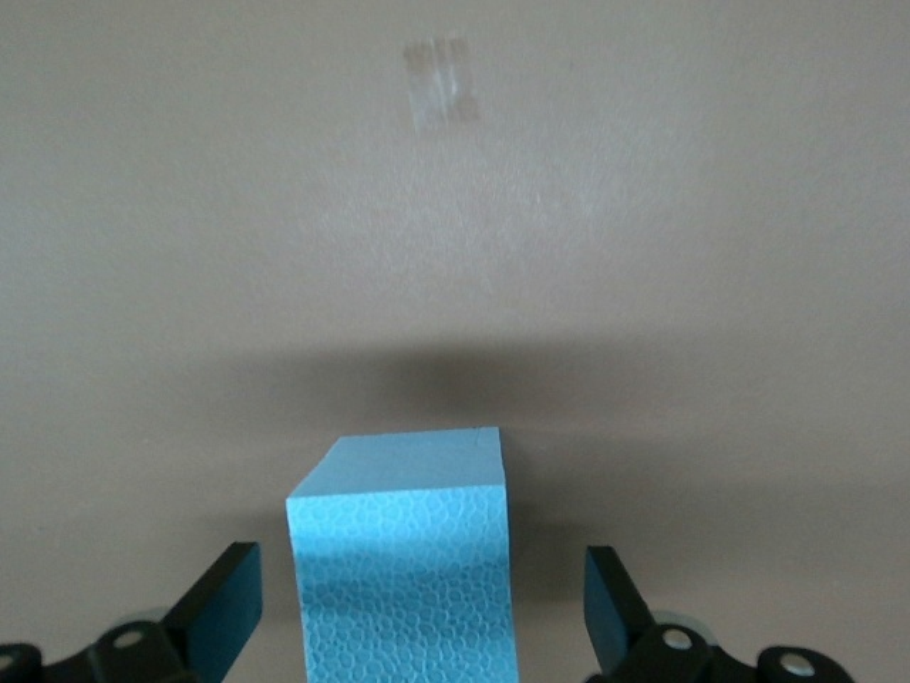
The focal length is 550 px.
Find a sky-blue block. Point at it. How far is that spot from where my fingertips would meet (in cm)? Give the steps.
Where the fingertips would meet: pixel (424, 556), depth ≈ 16.4 cm
Sky-blue block: pixel (400, 520), depth ≈ 13.8 cm
Forward = object depth - fingertip depth = 13.8 - 16.4 = -2.6 cm
Right of the fingertips ≈ -0.5 cm
Down from the fingertips ≈ -1.9 cm
Distance = √(forward² + right² + down²) = √((-2.6)² + (-0.5)² + (-1.9)²) = 3.3 cm
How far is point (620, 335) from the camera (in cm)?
18.7
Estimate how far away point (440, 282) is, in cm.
18.6
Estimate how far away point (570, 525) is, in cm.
19.6
